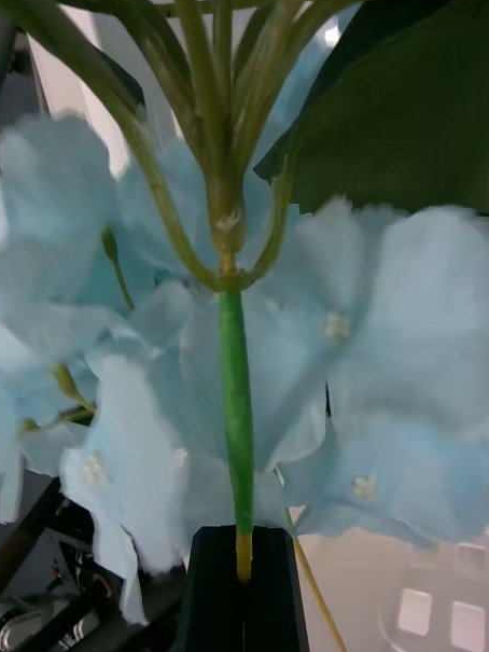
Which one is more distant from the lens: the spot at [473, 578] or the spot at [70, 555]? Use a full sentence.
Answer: Checking the spot at [473, 578] against the spot at [70, 555], the farther from the camera turns out to be the spot at [70, 555].
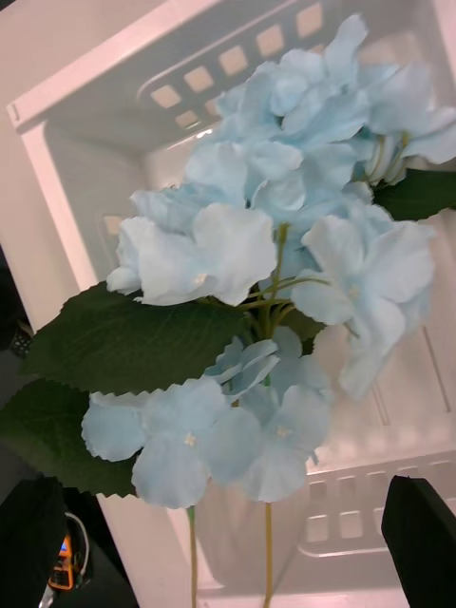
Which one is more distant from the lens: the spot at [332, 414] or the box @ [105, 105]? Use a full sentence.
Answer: Checking the spot at [332, 414] against the box @ [105, 105], the farther from the camera turns out to be the spot at [332, 414].
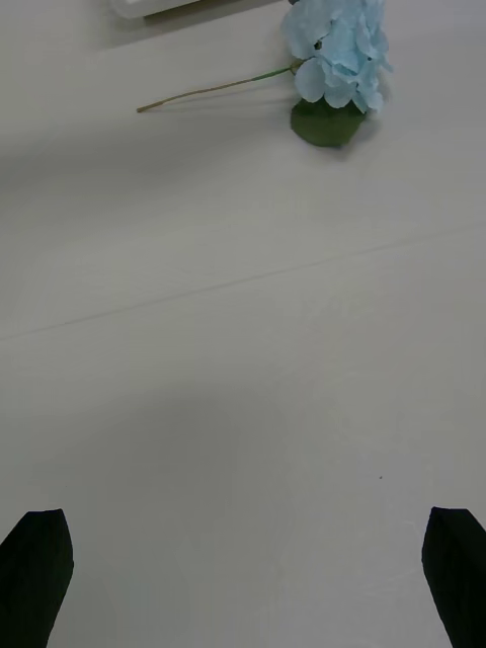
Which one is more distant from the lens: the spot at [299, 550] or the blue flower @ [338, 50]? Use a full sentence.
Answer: Checking the spot at [299, 550] against the blue flower @ [338, 50], the farther from the camera turns out to be the blue flower @ [338, 50].
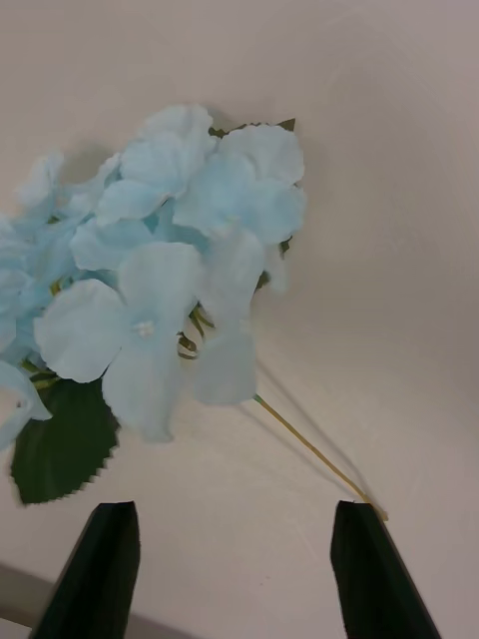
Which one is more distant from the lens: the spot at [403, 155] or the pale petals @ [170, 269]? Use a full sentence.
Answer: Checking the spot at [403, 155] against the pale petals @ [170, 269], the farther from the camera turns out to be the spot at [403, 155].
